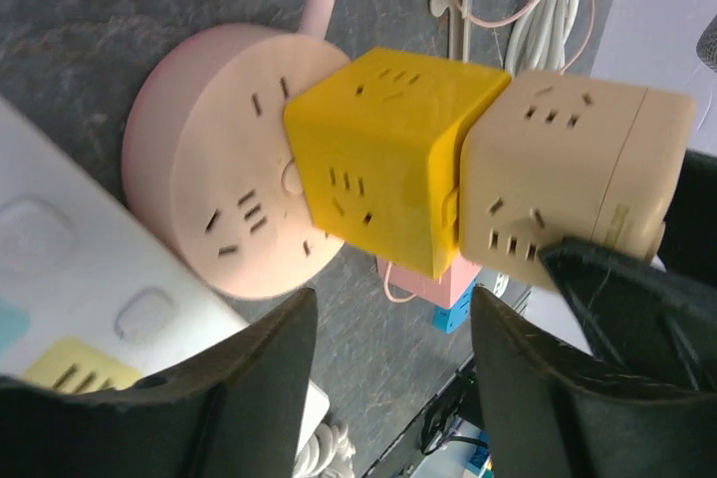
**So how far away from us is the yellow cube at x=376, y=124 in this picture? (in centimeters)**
Looks like 13.1 cm.

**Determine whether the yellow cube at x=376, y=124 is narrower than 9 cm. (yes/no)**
yes

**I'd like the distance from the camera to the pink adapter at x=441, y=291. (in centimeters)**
27.3 cm.

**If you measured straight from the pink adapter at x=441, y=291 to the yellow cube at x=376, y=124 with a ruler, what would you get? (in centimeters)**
I'd say 16.1 cm.

